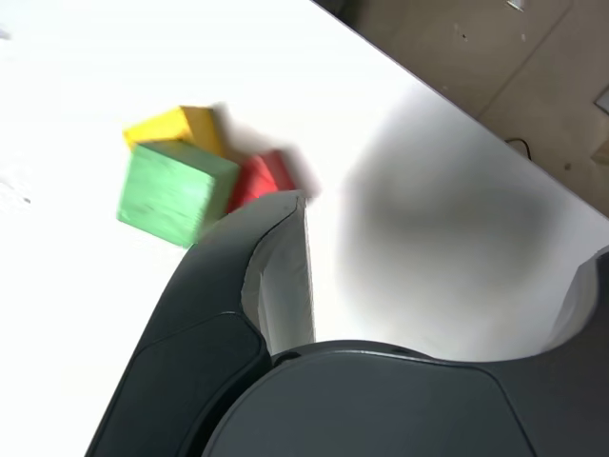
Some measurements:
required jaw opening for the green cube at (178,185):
0.05 m
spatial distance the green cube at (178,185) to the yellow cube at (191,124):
0.04 m
